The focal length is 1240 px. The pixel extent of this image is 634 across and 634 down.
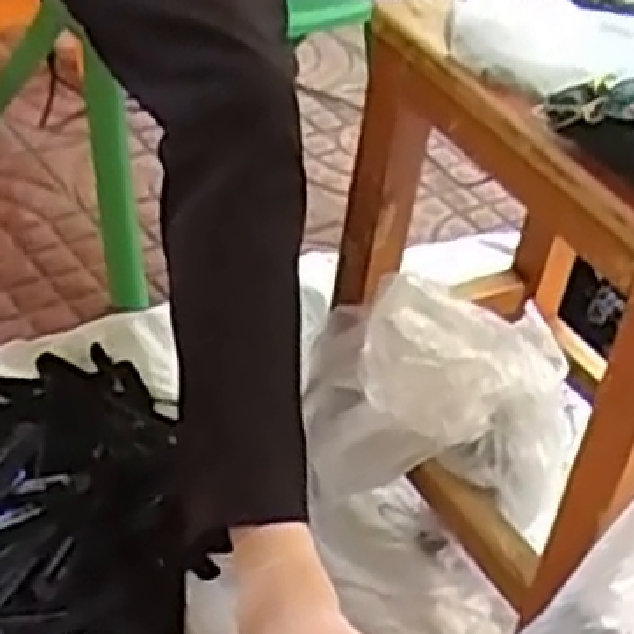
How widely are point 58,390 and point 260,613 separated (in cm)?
30.9

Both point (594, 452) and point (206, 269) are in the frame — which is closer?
point (594, 452)

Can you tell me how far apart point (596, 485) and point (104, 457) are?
0.396 m

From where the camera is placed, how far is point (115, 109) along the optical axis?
41.41 inches

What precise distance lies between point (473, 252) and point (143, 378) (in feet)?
1.380

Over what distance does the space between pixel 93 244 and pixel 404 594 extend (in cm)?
49.3

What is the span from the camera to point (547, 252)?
987 millimetres

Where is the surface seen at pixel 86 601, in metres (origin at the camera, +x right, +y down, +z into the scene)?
(-0.161, 0.199, 0.856)

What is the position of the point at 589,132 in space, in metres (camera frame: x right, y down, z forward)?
(0.143, -0.096, 0.656)

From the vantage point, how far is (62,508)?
0.901 meters

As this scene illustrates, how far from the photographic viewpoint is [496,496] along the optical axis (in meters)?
0.866

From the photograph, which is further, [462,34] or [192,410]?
[192,410]

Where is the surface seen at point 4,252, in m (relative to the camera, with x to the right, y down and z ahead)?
(-0.295, -0.061, 1.187)

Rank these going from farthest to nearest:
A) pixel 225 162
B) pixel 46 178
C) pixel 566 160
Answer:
pixel 46 178
pixel 225 162
pixel 566 160

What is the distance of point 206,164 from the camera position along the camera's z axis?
845 mm

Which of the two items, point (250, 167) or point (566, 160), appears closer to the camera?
point (566, 160)

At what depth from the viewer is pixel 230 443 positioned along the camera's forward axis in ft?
3.076

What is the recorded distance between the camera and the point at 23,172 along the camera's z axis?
1287 mm

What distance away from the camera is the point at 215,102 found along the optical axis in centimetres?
85.5

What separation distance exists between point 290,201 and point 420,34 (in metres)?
0.145

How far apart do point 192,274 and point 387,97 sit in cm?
18.5

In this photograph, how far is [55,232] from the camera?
3.978 ft

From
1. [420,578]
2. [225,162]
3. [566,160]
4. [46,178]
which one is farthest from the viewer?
[46,178]
